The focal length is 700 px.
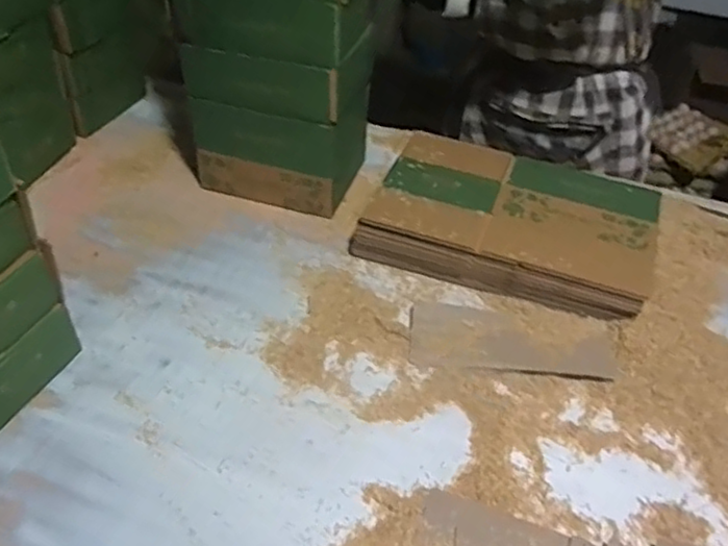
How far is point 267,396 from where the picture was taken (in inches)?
36.42

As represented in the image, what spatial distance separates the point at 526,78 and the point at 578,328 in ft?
1.513

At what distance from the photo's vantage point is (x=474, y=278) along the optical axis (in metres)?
1.065

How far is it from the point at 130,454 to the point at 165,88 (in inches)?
35.24

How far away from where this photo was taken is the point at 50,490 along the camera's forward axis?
81.8cm

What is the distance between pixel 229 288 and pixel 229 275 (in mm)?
31

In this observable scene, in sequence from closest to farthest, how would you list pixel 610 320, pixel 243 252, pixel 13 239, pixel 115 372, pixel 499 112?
pixel 13 239, pixel 115 372, pixel 610 320, pixel 243 252, pixel 499 112

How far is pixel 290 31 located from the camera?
100.4cm

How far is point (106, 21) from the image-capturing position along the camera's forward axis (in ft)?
4.090

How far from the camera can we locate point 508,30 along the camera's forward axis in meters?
1.189

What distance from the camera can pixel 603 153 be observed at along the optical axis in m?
1.292

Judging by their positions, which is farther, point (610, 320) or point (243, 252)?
point (243, 252)

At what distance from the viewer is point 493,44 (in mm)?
1226

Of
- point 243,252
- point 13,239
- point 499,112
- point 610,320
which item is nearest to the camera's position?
point 13,239

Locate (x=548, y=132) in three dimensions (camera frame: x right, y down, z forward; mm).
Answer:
(328, -249, 1246)

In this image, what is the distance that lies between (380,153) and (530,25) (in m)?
0.363

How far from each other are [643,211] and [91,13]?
3.237ft

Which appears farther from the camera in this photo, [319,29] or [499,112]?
[499,112]

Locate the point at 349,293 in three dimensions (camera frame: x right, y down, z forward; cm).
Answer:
(-2.2, 3.1, 106.6)

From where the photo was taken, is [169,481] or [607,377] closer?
[169,481]

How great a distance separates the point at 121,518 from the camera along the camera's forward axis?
799 mm

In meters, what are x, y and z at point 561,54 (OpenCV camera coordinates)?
(0.331, -0.366, 1.173)

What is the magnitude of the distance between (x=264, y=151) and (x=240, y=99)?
0.092 m
